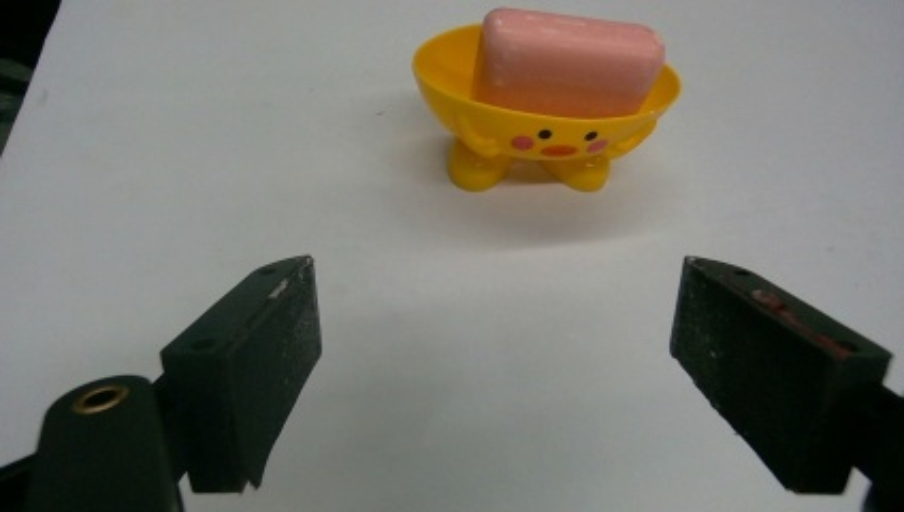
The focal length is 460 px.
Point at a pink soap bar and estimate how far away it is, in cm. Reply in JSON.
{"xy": [566, 67], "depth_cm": 19.1}
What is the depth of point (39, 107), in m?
0.24
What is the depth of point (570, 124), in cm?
19.3
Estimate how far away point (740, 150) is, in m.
0.29
